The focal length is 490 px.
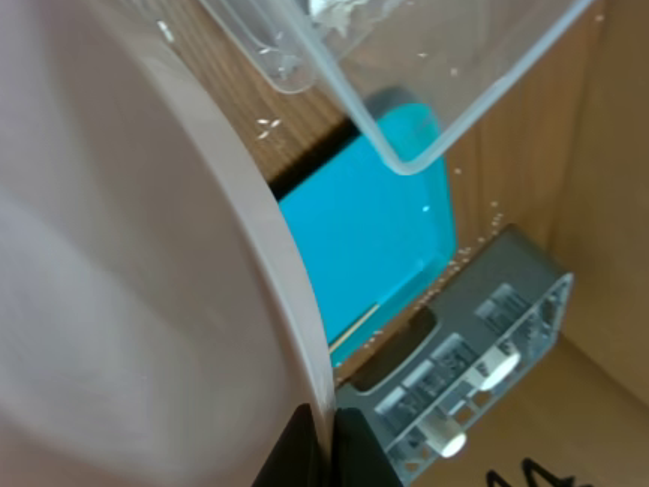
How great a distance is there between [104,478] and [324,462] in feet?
0.37

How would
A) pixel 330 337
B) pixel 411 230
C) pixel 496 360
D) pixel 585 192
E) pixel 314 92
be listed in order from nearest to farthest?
pixel 314 92 → pixel 411 230 → pixel 330 337 → pixel 585 192 → pixel 496 360

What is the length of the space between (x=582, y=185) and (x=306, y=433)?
722 mm

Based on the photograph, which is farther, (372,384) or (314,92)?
(372,384)

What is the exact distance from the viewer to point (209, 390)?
12.4 centimetres

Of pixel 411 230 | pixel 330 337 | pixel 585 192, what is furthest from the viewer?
pixel 585 192

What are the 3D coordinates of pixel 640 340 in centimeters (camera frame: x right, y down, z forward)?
(57.3, 17.7, 86.8)

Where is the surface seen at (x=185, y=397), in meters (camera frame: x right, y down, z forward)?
(-0.038, 0.042, 0.130)

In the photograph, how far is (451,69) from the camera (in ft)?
1.23

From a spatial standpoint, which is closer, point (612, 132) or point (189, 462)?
point (189, 462)

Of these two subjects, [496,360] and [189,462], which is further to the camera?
[496,360]

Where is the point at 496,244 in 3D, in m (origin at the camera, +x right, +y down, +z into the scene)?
(0.241, 0.002, 0.679)

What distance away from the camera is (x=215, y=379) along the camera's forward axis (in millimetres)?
122

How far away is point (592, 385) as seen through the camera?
1111 millimetres

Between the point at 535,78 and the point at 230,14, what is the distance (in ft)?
1.11

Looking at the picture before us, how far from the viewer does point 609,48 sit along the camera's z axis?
0.49 metres

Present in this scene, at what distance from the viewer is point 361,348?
63.8 centimetres

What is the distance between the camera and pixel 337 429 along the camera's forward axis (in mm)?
79

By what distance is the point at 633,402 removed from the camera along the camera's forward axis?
3.515ft

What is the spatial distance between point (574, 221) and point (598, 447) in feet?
1.99

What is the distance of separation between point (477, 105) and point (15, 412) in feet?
0.73

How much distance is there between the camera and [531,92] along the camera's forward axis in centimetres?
47.7

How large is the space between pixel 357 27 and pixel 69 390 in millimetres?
229
